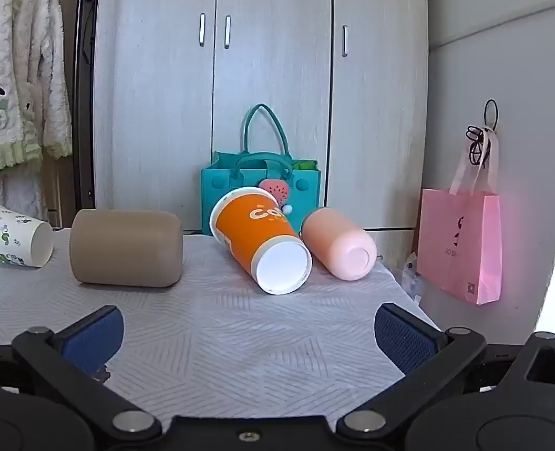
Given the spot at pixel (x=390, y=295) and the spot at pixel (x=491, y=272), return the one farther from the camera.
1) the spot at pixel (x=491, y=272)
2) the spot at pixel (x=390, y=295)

1

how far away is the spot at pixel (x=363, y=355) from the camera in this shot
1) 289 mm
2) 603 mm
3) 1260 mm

1

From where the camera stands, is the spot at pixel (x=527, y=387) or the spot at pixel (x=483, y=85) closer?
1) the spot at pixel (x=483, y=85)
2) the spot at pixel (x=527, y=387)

2

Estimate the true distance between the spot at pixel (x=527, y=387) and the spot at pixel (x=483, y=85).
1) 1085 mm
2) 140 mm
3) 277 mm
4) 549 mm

1

